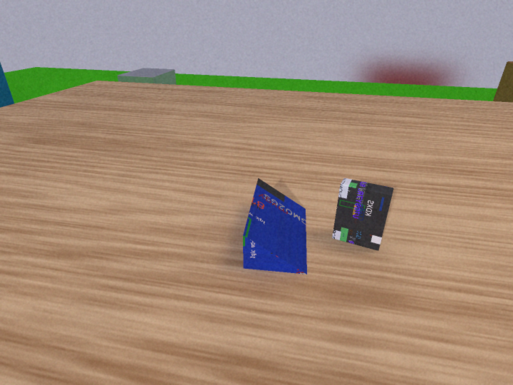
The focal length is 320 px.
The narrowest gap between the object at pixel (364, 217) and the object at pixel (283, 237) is 0.02 metres.
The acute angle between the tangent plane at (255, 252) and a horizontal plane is 90°.
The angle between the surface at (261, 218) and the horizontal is 33°.
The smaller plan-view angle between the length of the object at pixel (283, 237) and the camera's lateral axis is 83°.
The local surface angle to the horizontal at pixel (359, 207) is 90°.
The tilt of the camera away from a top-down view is 61°.
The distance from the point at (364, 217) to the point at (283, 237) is 0.06 metres.
